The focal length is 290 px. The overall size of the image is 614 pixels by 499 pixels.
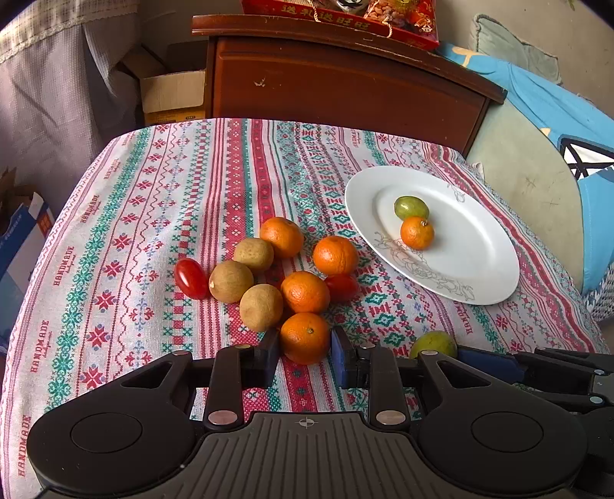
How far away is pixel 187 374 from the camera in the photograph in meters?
0.085

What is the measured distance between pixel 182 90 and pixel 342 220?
395 millimetres

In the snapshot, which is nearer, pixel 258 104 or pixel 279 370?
pixel 279 370

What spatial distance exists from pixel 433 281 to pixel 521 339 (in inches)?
4.26

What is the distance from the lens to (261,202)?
25.7 centimetres

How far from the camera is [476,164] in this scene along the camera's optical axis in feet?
1.407

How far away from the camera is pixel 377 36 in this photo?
27.3 centimetres

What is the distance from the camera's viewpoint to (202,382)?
91 mm

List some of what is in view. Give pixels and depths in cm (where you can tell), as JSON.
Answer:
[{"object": "brown wooden cabinet", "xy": [345, 88], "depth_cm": 34.4}, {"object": "blue cushion", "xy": [556, 103]}, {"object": "red box", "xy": [345, 15]}]

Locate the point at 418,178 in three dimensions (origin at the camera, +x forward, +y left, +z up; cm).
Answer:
(32.9, -13.8, 10.9)

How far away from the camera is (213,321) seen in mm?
172

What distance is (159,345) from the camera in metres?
0.151

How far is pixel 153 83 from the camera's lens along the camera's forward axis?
37.8cm

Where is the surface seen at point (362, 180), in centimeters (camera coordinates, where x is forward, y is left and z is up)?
(29.4, -5.8, 9.1)

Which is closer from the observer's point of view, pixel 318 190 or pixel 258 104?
pixel 318 190

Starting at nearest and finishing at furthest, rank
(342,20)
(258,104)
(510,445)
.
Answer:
(510,445) → (258,104) → (342,20)

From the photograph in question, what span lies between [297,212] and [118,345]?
18.3 cm

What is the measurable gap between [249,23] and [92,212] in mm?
277
